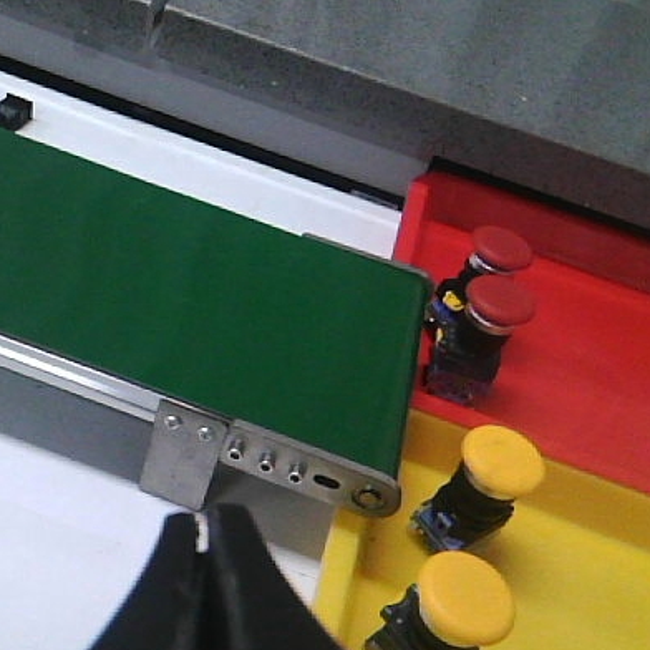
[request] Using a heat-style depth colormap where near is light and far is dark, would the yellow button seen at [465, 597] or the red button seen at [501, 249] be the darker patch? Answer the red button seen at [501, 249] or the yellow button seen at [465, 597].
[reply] the red button
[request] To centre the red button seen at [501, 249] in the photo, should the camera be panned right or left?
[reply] right
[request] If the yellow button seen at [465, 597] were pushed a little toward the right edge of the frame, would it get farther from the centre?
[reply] yes
